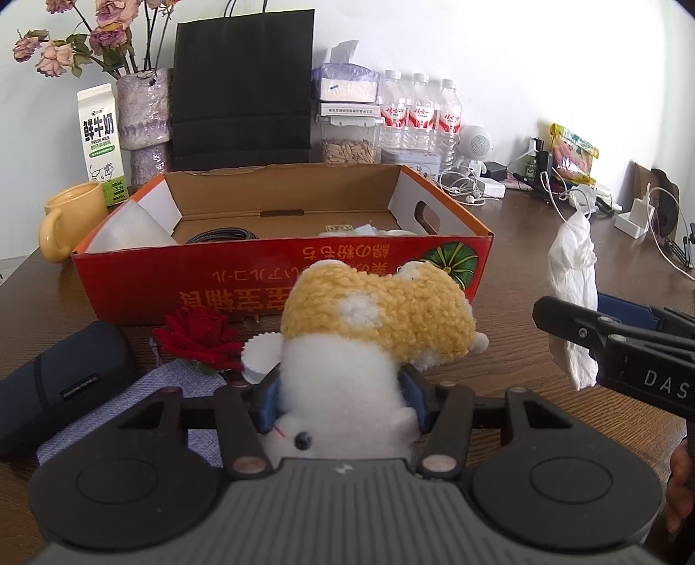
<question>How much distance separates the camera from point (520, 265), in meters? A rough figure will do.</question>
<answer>Roughly 0.35 m from the viewpoint.</answer>
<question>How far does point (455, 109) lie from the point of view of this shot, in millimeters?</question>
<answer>579 mm.</answer>
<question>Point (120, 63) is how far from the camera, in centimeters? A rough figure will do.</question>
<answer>Roughly 36 cm from the viewpoint.</answer>
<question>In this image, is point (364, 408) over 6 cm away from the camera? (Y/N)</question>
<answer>Y</answer>
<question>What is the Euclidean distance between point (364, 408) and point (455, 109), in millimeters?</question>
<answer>~671 mm</answer>
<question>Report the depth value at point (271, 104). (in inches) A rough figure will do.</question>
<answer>The camera is 19 in from point (271, 104).</answer>
